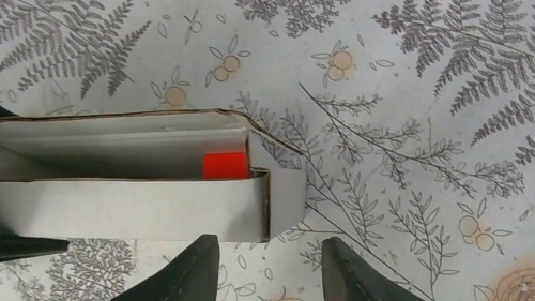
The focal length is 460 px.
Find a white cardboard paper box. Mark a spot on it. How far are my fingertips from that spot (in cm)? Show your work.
Where the fingertips would meet: at (269, 247), depth ≈ 14.9 cm
White cardboard paper box: at (136, 198), depth ≈ 16.9 cm
Ahead = object depth − fingertip depth = 16.9 − 14.9 = 2.0 cm
Right of the fingertips ≈ -4.9 cm
Down from the fingertips ≈ -1.5 cm
Total distance = √(ahead² + right² + down²) = √(2.0² + (-4.9)² + (-1.5)²) = 5.5 cm
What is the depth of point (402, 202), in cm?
23.0
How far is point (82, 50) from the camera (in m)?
0.280
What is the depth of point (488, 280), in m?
0.218
